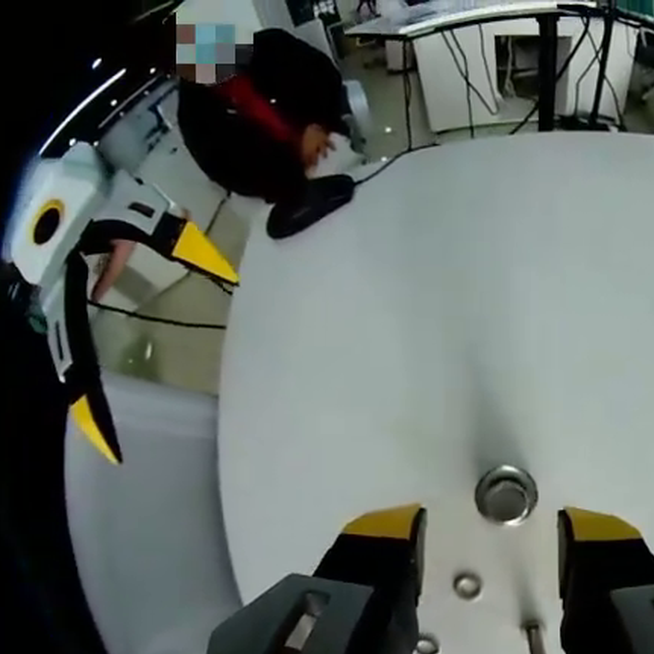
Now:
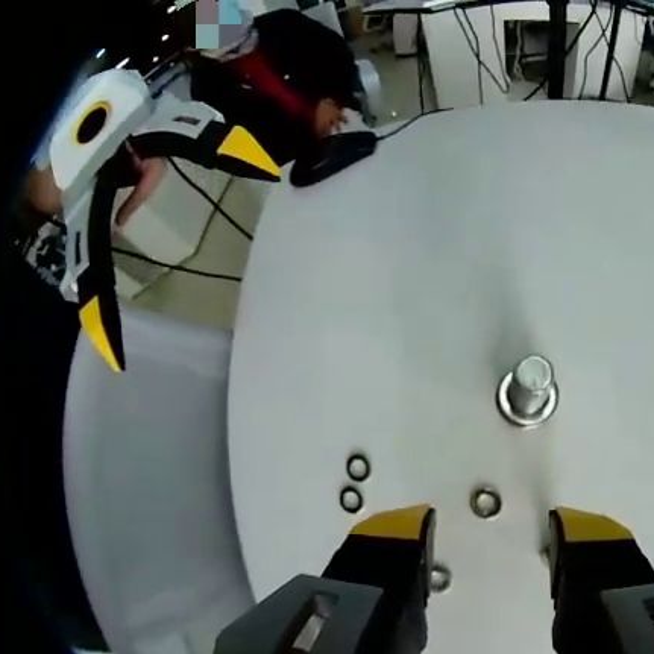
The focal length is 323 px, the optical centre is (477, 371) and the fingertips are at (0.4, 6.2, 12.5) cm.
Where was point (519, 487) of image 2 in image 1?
[500, 572]
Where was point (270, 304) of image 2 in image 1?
[252, 371]
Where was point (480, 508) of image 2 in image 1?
[462, 589]
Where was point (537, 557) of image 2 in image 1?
[518, 630]
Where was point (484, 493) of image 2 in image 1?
[466, 578]
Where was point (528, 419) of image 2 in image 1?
[507, 518]
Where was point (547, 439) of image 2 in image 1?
[526, 529]
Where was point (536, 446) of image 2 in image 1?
[515, 539]
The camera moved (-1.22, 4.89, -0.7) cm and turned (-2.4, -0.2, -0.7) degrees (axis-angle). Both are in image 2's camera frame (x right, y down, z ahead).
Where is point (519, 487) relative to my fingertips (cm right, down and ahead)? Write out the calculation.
Match in image 1: (500, 572)
Lens distortion: too large to triangulate
Depth by eye ≈ 18.7 cm
Right of the camera ≈ 2.6 cm
Down from the camera ≈ 7.1 cm
From the fingertips = (right, down, depth) - fingertips = (2.6, 7.1, 18.7) - (0.4, 6.2, 12.5) = (2.2, 0.9, 6.2) cm
Between the fingers? no
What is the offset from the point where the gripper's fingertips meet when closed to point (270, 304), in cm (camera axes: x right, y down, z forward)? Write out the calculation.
Match in image 1: (252, 371)
Lens distortion: too large to triangulate
Depth by eye ≈ 24.8 cm
Right of the camera ≈ -19.0 cm
Down from the camera ≈ -6.2 cm
From the fingertips = (right, down, depth) - fingertips = (-19.0, -6.2, 24.8) - (0.4, 6.2, 12.5) = (-19.4, -12.4, 12.3) cm
Between the fingers? no
